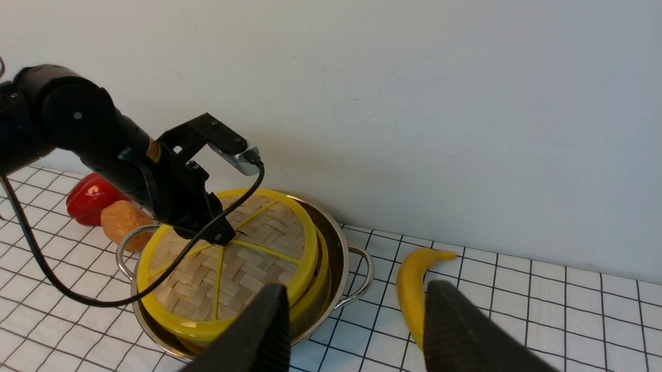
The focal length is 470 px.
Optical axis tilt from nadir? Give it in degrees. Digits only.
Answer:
48
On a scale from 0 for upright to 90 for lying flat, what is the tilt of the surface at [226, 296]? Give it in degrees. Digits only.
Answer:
83
